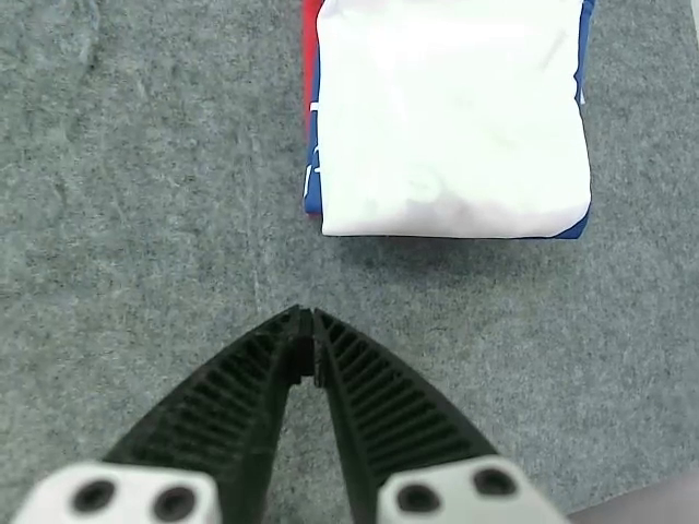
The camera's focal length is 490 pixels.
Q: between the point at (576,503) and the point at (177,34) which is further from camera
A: the point at (576,503)
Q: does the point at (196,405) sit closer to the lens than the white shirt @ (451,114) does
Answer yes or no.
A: yes
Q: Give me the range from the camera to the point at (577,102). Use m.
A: 0.284 m
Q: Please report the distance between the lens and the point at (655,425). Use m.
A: 0.367 m
